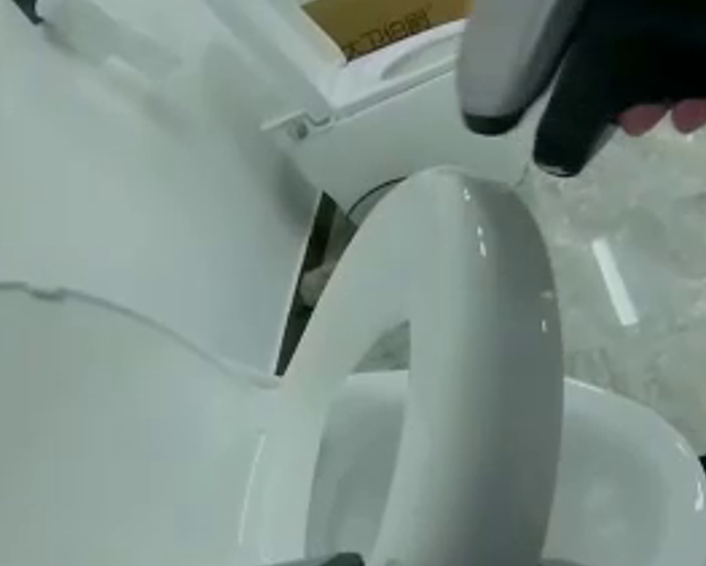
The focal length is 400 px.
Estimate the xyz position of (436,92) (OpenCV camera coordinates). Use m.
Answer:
(0.185, -0.462, 0.938)

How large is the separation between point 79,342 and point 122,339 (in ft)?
0.151

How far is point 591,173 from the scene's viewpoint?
3.495ft

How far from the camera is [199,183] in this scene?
103.0cm

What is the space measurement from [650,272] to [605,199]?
0.286m

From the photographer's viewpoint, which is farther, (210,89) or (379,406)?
(210,89)

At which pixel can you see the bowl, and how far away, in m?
(640, 492), 0.271 m

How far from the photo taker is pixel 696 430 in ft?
1.711

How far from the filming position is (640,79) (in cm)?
13.3

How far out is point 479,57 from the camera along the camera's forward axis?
111mm

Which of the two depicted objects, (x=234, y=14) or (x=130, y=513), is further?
(x=234, y=14)

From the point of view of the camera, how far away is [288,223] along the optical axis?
52.07 inches

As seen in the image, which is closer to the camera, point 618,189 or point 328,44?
point 618,189

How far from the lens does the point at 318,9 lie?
1372 mm

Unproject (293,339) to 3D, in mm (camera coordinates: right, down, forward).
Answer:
(-175, 162, 1182)

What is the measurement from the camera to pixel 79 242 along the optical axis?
0.710 metres

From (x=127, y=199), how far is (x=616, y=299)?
42.10 inches

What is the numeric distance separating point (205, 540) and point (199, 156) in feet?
3.057
